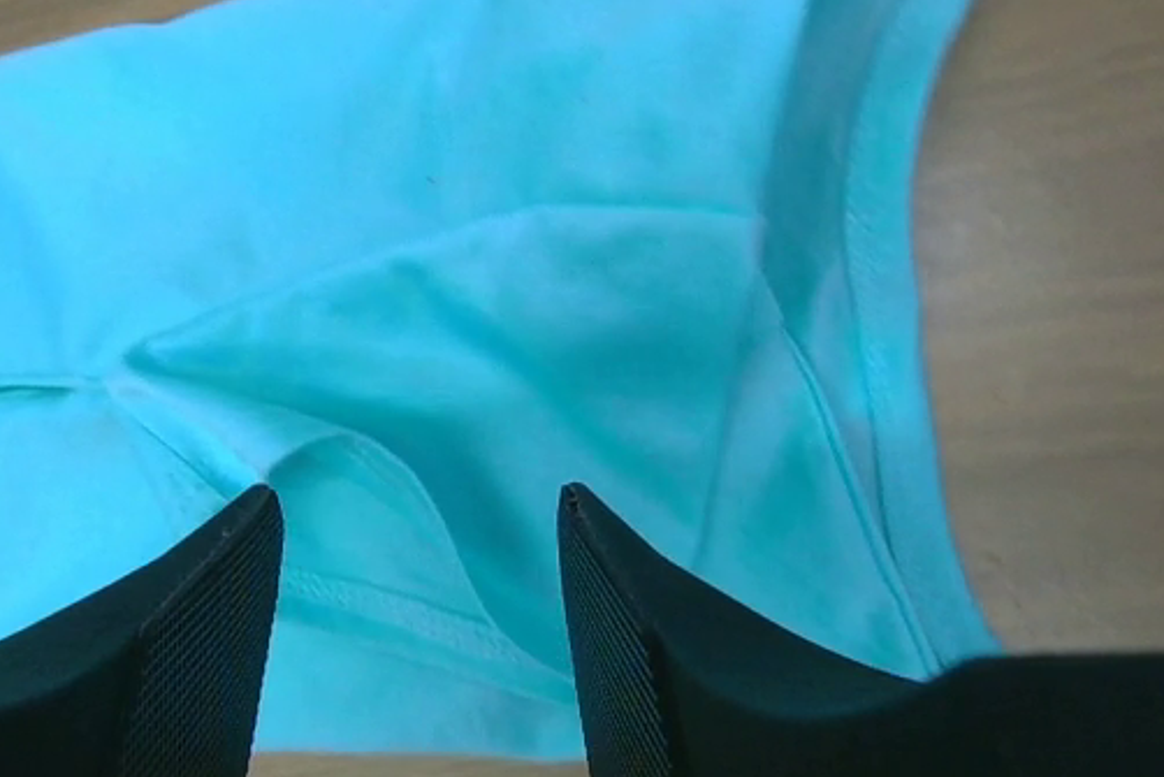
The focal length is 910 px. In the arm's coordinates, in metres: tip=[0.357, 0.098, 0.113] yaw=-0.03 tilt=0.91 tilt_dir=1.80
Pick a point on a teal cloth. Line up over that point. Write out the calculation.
Teal cloth: at (423, 240)
Going straight down, the gripper lands at: (541, 460)
Gap right in the image ≈ -0.026 m
Gap up in the image ≈ 0.056 m
Image right, in the arm's axes = (cos(yaw), sin(yaw)) = (cos(-0.03), sin(-0.03)) = (1.000, -0.030)
Image up, in the arm's axes = (-sin(yaw), cos(yaw)) = (0.030, 1.000)
Move = gap right · image right + gap up · image up = -0.026 · (1.000, -0.030) + 0.056 · (0.030, 1.000) = (-0.024, 0.057) m
Goal = tip + move = (0.357, 0.098) + (-0.024, 0.057) = (0.333, 0.155) m
Distance to move = √((-0.024)² + 0.057²) = 0.062 m
Already lined up (within 0.02 m)? 0.062 ≥ 0.02, so no
